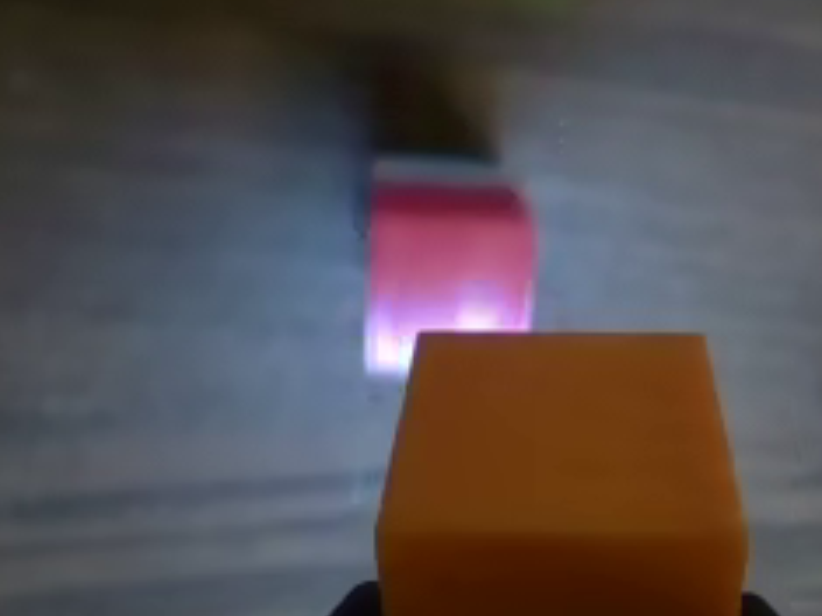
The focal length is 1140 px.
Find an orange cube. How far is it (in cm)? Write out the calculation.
Position in the image: (561, 519)
Edge pixels: (379, 555), (746, 559)
Size in pixels = √((746 − 379)² + (559 − 555)²) = 367 px
Physical size ≈ 2.6 cm
Depth = focal length × physical size / size in pixels = 1140 × 2.6 / 367 = 8.1 cm
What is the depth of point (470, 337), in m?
0.099
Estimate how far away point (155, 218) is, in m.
0.217
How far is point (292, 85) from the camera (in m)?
0.214
